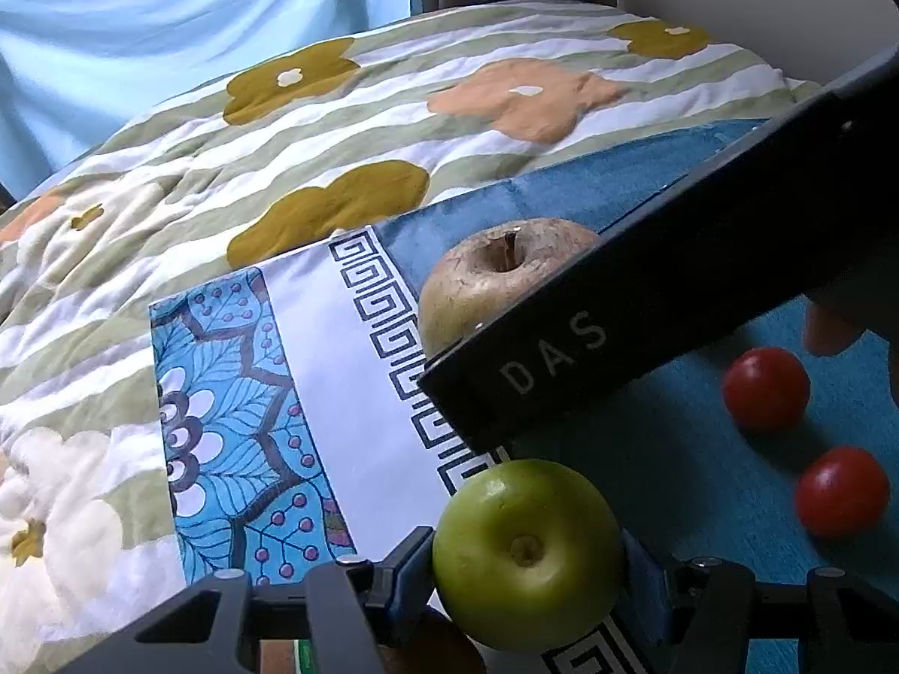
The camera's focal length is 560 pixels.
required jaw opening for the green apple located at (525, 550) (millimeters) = 44
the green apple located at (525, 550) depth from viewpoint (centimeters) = 12.2
